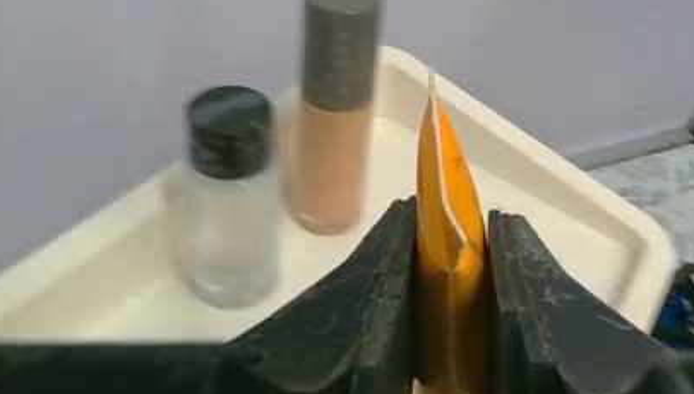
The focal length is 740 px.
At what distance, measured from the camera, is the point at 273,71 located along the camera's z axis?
1.855 ft

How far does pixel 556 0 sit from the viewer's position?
0.621 meters

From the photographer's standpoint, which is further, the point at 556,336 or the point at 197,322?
the point at 197,322

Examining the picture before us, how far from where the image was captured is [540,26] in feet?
2.086

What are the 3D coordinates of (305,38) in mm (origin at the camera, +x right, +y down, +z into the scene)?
(-15, -61, 286)

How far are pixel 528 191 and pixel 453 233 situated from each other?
27.0cm

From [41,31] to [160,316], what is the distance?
0.250 meters

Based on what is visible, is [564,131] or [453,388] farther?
[564,131]

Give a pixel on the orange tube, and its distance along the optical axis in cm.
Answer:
(442,167), 12.1 cm

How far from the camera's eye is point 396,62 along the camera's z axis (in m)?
0.387

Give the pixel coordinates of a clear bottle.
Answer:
[227,199]

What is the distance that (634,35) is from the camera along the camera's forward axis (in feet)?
2.275

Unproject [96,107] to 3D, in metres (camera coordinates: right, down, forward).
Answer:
(-0.167, -0.063, 0.532)

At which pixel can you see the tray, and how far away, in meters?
(568,189), 0.361 meters

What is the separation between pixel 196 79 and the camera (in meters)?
0.545

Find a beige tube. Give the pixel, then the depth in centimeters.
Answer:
[333, 108], 29.9 centimeters

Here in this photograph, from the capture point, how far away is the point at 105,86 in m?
0.523

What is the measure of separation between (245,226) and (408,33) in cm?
34.3

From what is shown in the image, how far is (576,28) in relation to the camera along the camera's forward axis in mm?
654

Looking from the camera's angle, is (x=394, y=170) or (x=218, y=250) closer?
(x=218, y=250)

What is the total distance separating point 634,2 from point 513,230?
24.49 inches
